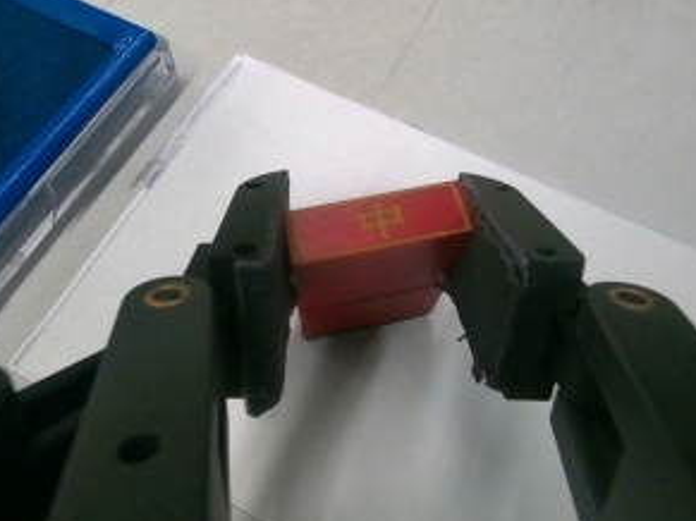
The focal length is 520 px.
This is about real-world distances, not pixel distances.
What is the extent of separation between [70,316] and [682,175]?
167mm

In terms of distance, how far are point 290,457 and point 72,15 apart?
132 millimetres

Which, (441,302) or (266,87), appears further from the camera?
(266,87)

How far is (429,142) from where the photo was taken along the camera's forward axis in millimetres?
148

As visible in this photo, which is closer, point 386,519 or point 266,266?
point 266,266

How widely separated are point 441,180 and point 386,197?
0.062m

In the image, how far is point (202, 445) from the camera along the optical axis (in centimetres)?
5.0

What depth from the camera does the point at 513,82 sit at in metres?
0.157

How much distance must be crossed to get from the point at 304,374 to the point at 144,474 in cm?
7.6

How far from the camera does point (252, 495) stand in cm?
11.1

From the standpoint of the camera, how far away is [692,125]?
154 mm

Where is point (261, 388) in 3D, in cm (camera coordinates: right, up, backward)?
(-1.3, -2.0, -8.0)

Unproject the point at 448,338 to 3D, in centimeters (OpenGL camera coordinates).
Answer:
(2.4, -1.9, -12.6)

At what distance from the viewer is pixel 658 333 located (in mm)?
66

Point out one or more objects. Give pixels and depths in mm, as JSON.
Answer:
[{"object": "red block", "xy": [374, 254], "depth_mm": 82}]

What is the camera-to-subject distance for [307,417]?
117 millimetres

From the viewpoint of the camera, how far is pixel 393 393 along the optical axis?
12.0 centimetres

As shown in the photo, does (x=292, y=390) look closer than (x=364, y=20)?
Yes
